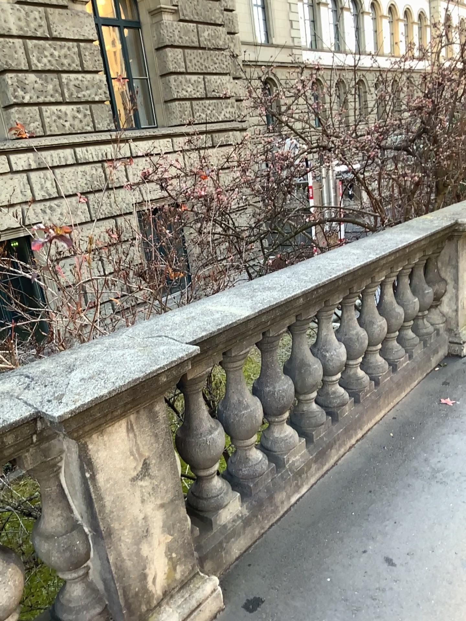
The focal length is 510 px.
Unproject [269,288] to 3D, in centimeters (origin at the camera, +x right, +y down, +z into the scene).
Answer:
(16, -6, 221)

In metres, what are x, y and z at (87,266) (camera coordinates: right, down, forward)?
(-0.61, -0.16, 2.16)

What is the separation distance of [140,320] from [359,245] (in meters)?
1.48

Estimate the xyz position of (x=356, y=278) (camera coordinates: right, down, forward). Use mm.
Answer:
(650, -129, 2672)

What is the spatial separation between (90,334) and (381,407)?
6.50 feet

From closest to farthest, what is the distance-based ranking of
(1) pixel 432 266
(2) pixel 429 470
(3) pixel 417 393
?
(2) pixel 429 470
(3) pixel 417 393
(1) pixel 432 266

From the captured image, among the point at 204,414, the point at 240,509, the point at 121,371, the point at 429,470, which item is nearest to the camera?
the point at 121,371

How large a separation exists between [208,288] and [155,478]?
3.81 feet

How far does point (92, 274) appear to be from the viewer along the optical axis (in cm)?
209

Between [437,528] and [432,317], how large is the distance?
6.10 feet

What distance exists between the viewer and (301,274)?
96.5 inches

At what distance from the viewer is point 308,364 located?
2.52 m

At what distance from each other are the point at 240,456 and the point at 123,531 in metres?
0.80

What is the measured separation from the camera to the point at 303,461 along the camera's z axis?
8.32 feet

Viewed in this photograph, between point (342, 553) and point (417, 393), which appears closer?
point (342, 553)

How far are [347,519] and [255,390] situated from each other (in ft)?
2.31

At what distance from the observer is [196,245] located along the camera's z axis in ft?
8.54

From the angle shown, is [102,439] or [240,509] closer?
[102,439]

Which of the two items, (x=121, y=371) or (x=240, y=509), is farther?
(x=240, y=509)

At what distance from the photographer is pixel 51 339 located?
1.74 m

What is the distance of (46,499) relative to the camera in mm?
1559

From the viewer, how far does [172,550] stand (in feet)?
5.81

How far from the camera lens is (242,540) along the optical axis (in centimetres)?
216
